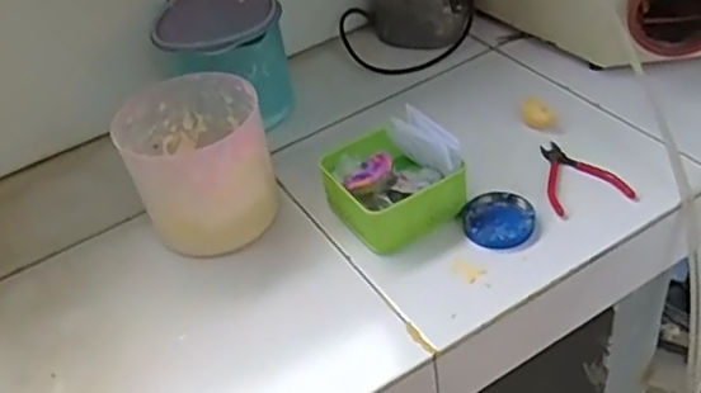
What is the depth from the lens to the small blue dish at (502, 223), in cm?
81.5
